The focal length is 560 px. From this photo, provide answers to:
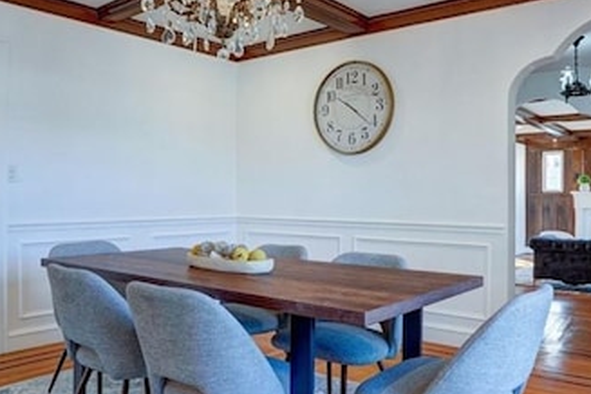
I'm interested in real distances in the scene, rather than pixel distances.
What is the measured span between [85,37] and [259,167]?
5.98ft

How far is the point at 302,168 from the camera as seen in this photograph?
488 cm

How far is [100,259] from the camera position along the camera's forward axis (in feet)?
9.22

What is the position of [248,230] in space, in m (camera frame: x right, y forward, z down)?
(-0.44, 5.30, 0.32)

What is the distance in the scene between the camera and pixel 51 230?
4032mm

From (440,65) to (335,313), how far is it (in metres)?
2.95

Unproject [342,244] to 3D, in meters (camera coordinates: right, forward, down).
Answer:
(0.40, 4.63, 0.40)

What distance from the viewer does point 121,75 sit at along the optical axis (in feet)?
14.6

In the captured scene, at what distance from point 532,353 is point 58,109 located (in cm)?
358

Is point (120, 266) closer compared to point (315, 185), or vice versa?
point (120, 266)

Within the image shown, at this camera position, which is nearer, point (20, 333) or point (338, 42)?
point (20, 333)

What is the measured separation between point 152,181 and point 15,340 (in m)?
1.57

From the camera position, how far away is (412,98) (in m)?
4.20

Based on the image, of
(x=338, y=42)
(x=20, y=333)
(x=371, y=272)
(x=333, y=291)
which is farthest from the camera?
(x=338, y=42)

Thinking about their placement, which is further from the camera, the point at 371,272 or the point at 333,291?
the point at 371,272

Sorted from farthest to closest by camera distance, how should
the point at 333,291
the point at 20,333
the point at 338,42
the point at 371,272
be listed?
the point at 338,42 → the point at 20,333 → the point at 371,272 → the point at 333,291

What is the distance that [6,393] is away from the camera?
3.05m

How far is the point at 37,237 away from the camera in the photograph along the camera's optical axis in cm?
396

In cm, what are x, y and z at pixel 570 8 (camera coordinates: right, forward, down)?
(174, 348, -120)

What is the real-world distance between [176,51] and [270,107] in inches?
37.1

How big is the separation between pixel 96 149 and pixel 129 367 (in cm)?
259

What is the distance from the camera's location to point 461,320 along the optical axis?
3.94 m

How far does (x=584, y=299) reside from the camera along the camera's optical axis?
5.82 meters
